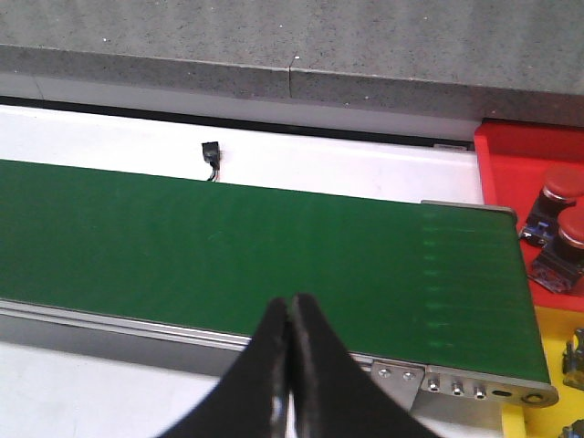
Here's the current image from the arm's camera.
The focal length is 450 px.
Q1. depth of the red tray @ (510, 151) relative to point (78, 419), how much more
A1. 18.7cm.

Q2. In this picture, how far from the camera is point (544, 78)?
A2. 48.0cm.

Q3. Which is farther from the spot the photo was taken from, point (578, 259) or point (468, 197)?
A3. Point (468, 197).

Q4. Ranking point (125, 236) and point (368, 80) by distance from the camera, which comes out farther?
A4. Point (368, 80).

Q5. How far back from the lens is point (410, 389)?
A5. 30.6cm.

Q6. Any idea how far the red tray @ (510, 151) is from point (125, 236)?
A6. 43.2cm.

